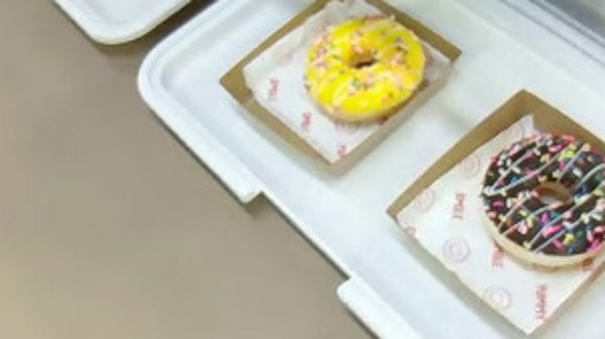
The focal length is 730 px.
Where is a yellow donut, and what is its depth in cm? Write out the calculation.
Position in the image: (368, 63)
Edges: (307, 68), (424, 68)
Size in pixels = 424 − 307 = 117 px
True size ≈ 9.0 cm
Distance from the camera = focal length × true size ÷ size in pixels = 730 × 9.0 ÷ 117 = 56.2 cm
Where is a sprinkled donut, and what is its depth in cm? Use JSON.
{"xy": [551, 196], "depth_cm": 45.6}
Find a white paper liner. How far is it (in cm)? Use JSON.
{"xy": [444, 216], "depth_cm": 50.0}
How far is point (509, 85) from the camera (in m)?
0.546
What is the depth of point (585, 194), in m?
0.451
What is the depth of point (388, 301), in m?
0.474
